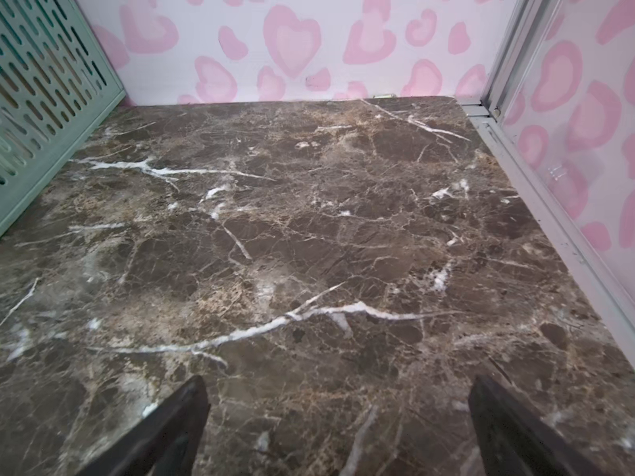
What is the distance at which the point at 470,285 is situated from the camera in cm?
19.1

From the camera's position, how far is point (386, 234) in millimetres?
224

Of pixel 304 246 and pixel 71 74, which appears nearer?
pixel 304 246

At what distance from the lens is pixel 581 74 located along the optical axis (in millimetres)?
261

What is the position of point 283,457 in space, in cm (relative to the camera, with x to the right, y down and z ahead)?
(-1.7, 10.9, 14.3)

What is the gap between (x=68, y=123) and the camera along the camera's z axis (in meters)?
0.319

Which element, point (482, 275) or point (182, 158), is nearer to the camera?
point (482, 275)

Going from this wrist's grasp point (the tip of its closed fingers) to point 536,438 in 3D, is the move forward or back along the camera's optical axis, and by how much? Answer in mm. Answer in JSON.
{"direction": "back", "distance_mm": 32}

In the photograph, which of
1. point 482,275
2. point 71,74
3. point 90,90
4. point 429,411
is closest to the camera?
point 429,411

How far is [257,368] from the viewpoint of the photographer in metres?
0.170

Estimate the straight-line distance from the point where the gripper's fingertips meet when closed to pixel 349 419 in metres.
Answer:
0.072

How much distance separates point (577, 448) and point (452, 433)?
0.217 ft

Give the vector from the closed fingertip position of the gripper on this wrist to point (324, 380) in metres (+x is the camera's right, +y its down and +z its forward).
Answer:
(-0.003, 0.030, 0.069)

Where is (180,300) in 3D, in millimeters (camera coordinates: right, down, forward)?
(-98, 43, 202)

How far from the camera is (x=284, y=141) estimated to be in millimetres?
315

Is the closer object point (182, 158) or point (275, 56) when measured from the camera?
point (182, 158)

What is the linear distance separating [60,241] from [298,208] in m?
0.202

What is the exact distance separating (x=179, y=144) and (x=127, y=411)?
25.5 cm

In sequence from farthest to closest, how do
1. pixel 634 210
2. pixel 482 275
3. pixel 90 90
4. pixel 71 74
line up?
pixel 90 90 → pixel 71 74 → pixel 634 210 → pixel 482 275

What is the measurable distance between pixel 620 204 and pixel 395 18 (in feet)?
1.023

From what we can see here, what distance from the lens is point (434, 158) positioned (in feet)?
0.925

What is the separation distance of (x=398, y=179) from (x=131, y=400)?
258 mm

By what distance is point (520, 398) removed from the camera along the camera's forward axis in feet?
0.484

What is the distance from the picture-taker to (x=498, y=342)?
0.167 metres

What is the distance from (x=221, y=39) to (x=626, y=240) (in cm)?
48.6

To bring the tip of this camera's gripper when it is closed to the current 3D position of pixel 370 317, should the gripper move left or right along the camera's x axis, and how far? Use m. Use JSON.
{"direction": "right", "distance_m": 0.029}

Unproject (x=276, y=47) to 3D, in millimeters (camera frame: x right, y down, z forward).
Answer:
(-51, -233, 356)
